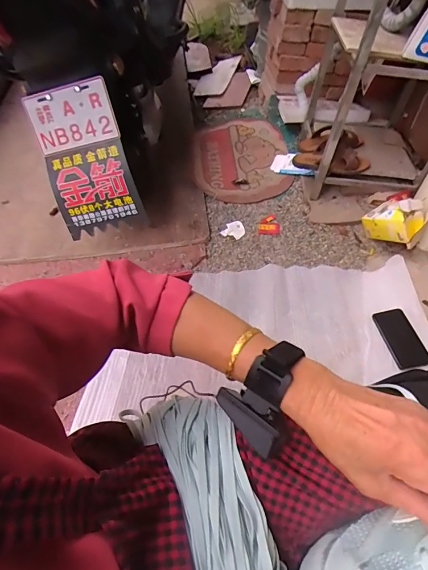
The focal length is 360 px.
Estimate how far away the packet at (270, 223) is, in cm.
118.9
